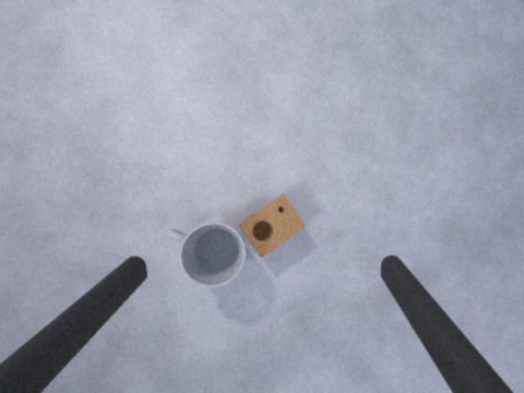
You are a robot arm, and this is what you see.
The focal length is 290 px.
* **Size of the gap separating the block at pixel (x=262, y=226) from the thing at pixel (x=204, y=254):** 0.9 centimetres
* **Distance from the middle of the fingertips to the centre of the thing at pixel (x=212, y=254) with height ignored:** 4.3 centimetres
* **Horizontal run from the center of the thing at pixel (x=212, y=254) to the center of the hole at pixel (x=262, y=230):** 7.0 centimetres
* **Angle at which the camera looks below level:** 82°
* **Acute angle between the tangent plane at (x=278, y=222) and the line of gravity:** 89°
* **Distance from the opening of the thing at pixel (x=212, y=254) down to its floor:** 7.5 centimetres
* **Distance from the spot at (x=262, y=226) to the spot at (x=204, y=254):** 9.3 centimetres
